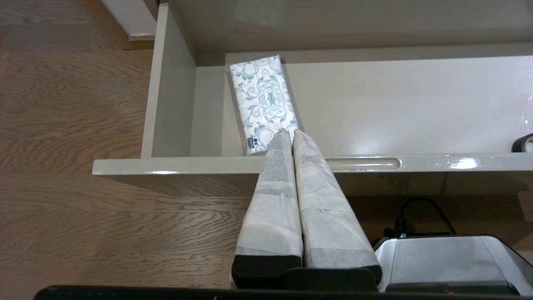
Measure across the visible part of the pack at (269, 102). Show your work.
Real span: about 10.6 cm
Opposite edges: (238, 110), (291, 98)
Span in pixels = sqrt((291 - 238)^2 + (110 - 98)^2) = 54 px
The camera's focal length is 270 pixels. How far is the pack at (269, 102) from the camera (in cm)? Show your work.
Distance from the camera = focal length * real span / span in pixels = 270 * 10.6 / 54 = 53.0 cm
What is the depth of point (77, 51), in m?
1.14
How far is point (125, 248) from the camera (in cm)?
89.2
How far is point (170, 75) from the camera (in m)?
0.46
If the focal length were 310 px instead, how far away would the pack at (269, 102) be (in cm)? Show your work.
Distance from the camera = focal length * real span / span in pixels = 310 * 10.6 / 54 = 60.9 cm
